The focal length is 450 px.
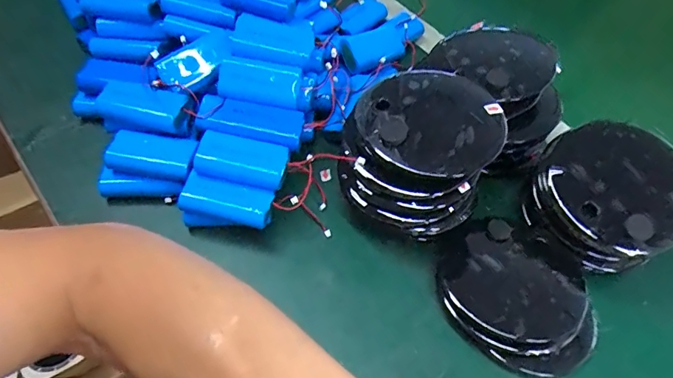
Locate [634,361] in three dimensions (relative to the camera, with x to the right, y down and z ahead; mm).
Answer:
(218, 126, 330)

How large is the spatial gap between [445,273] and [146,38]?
1.075ft

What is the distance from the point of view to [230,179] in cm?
33.6

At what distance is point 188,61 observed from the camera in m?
0.38

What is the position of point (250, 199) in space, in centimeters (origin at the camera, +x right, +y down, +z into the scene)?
(-6.4, 0.8, 33.6)

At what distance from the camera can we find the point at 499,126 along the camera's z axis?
1.082ft

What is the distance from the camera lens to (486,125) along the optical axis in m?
0.33

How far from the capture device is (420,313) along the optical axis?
33.5cm

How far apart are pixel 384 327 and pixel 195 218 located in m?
0.16

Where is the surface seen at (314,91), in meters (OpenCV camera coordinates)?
(-0.019, -0.085, 0.395)

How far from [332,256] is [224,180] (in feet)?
0.34

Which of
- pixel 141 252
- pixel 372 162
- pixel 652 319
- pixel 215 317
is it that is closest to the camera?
pixel 215 317

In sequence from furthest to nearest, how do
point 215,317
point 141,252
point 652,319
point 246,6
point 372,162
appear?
point 246,6, point 652,319, point 372,162, point 141,252, point 215,317

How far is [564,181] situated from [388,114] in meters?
0.14

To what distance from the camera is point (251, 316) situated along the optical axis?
0.22m

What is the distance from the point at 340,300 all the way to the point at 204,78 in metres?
0.22

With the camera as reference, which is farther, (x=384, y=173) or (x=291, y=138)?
(x=291, y=138)

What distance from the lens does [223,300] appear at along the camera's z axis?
0.736 ft

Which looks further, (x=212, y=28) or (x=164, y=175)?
(x=212, y=28)

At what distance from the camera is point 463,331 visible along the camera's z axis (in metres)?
0.33

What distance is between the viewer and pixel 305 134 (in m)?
0.39
